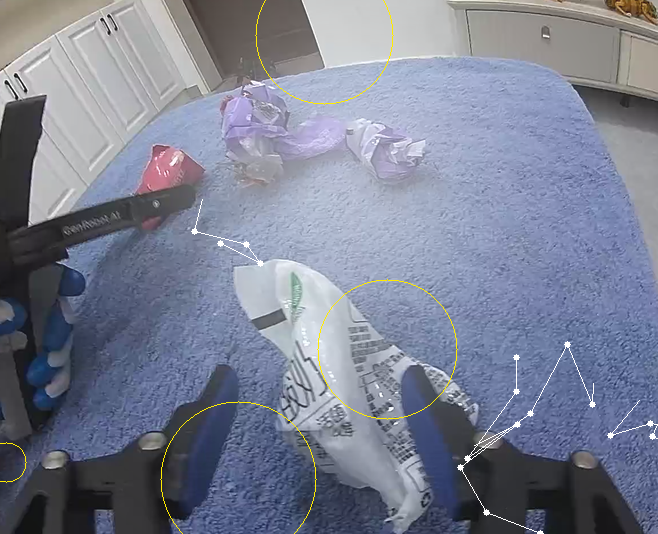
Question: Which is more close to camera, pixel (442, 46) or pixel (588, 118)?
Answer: pixel (588, 118)

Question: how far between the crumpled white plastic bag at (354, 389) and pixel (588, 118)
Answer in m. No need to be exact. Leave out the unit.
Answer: 0.29

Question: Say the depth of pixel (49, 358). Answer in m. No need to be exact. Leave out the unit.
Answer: 0.17

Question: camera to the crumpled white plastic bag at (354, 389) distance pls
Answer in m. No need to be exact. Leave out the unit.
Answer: 0.11

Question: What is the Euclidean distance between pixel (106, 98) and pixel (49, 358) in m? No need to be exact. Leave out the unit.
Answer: 1.98

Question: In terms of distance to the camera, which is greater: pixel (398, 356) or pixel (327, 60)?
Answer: pixel (327, 60)

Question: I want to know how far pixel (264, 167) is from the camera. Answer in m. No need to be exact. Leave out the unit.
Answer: 0.23

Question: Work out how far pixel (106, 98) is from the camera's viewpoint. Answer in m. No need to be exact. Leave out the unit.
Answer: 1.50

